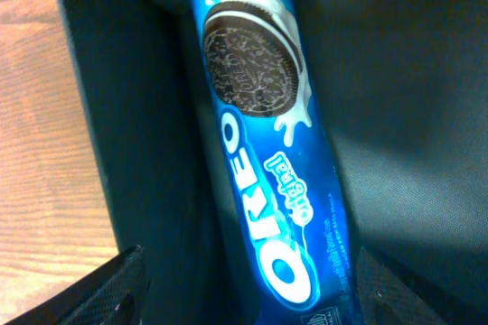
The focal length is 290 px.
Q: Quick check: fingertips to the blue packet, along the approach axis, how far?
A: 37 mm.
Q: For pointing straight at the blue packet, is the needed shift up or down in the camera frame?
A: Up.
